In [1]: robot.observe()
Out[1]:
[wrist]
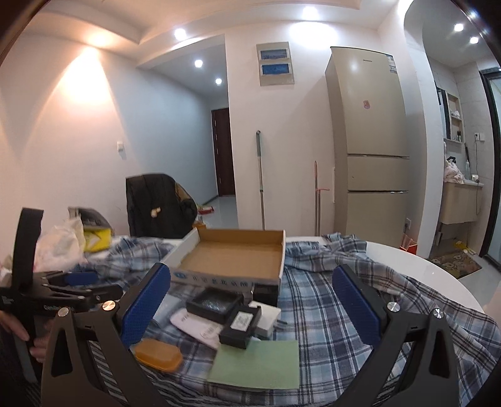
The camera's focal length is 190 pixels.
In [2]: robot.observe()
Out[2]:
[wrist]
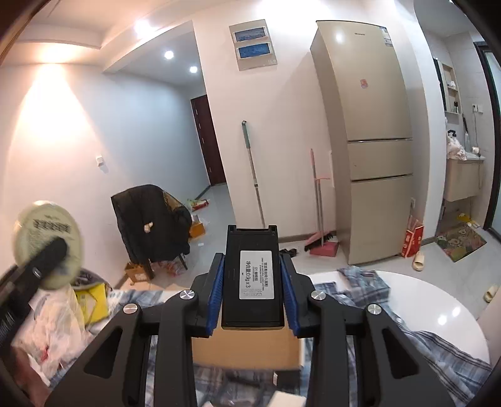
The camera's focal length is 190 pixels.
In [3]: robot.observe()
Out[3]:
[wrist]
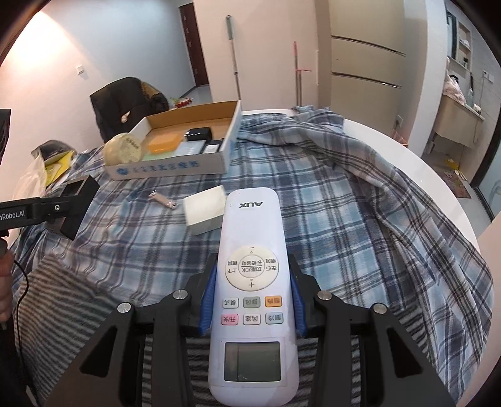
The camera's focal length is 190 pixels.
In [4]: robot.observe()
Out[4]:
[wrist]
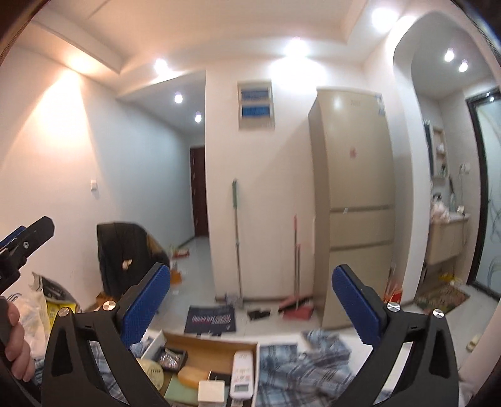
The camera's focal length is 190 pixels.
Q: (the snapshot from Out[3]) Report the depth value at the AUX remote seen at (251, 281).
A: Around 0.3 ft.
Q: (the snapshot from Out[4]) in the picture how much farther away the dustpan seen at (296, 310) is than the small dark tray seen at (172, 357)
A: Depth difference is 3.7 ft.
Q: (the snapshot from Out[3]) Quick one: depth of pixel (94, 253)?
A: Estimated at 0.6 ft.
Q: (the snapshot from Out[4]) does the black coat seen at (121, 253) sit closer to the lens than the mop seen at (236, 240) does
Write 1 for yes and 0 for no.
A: 1
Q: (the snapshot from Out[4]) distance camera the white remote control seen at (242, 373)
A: About 0.9 ft.
